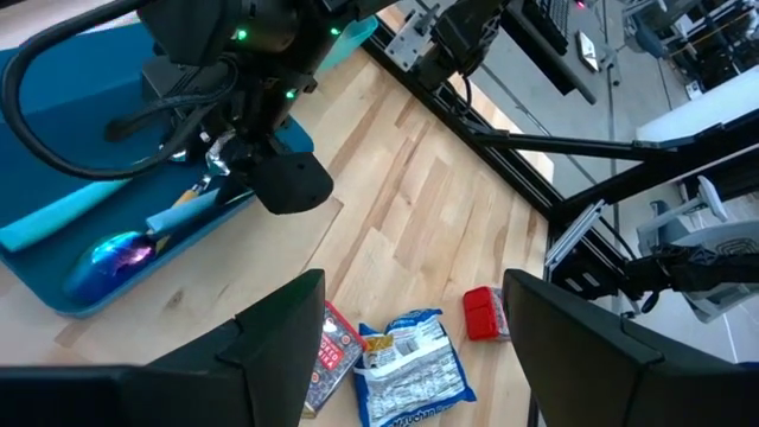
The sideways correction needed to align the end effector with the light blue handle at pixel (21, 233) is 27 centimeters left.
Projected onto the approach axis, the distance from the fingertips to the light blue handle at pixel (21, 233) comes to 16 centimeters.
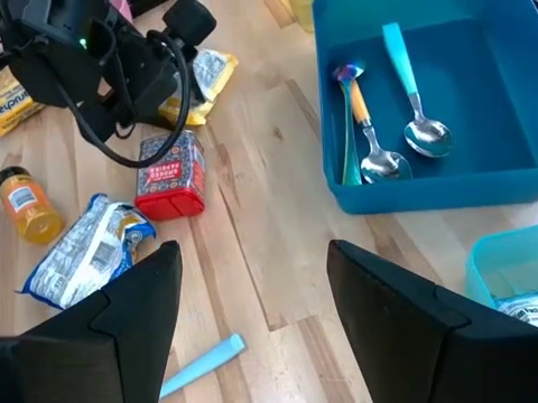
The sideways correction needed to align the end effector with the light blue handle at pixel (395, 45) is 17 centimeters right.
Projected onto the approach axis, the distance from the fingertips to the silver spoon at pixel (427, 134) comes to 24 centimeters.
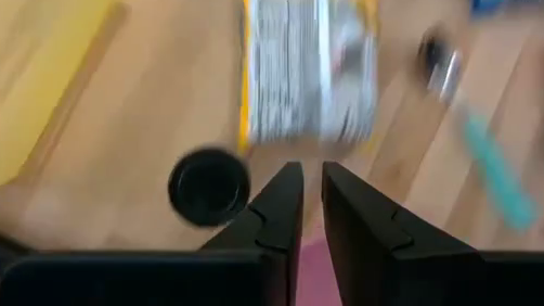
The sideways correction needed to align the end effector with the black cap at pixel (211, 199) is 5 centimeters left.
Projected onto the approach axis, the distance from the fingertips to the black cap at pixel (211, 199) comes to 6 centimeters.
